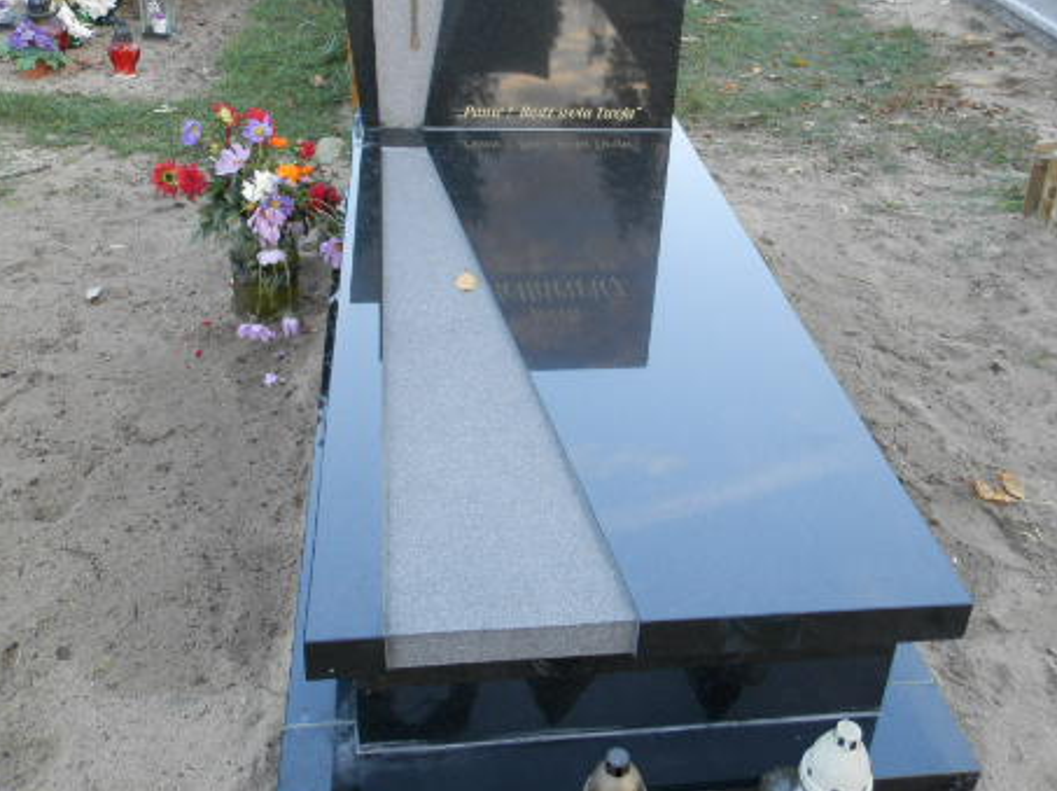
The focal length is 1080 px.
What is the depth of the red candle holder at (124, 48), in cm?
387.4
